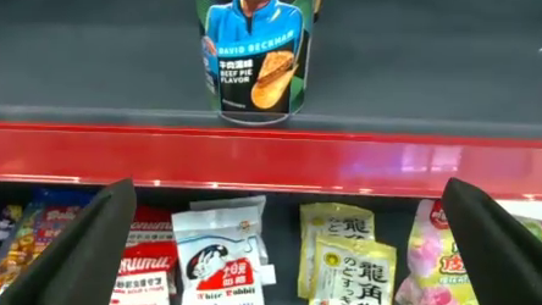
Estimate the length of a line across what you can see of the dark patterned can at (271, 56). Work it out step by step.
True span ~ 6.1 cm
Edges: (203, 56), (309, 56)
Apparent span = 309 - 203 = 106 px
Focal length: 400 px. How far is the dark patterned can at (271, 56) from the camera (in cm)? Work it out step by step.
Distance from the camera = focal length * true span / apparent span = 400 * 6.1 / 106 = 23.0 cm
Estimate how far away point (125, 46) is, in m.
0.332
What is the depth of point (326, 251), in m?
0.655
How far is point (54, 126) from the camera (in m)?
0.262
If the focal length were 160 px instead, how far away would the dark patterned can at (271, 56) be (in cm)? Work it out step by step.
Distance from the camera = focal length * true span / apparent span = 160 * 6.1 / 106 = 9.2 cm
